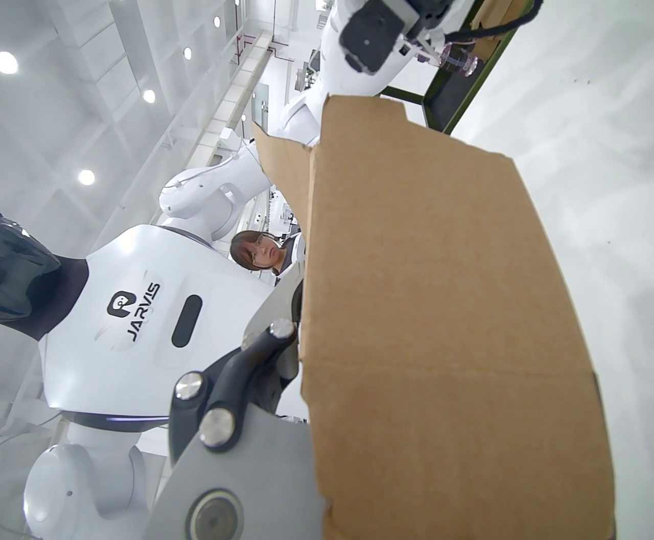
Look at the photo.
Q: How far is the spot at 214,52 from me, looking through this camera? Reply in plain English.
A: 527.6 centimetres from the camera.
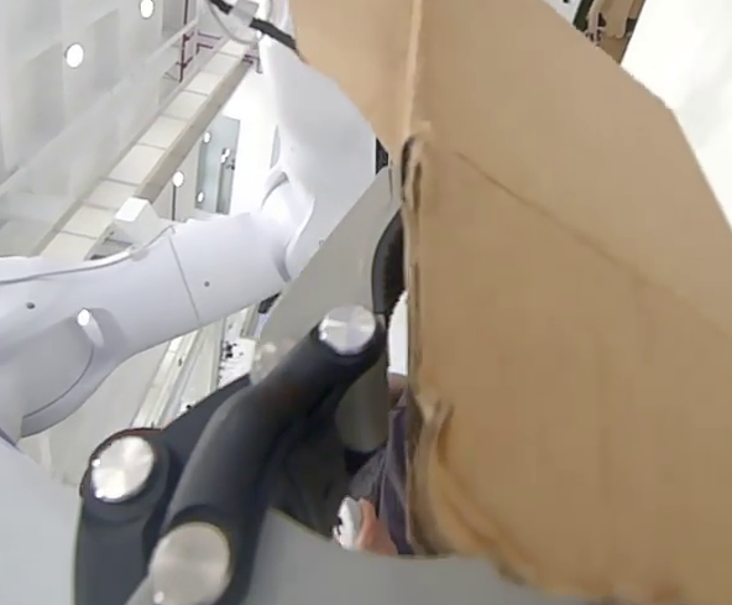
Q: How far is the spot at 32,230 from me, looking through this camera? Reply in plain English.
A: 585.8 centimetres from the camera.
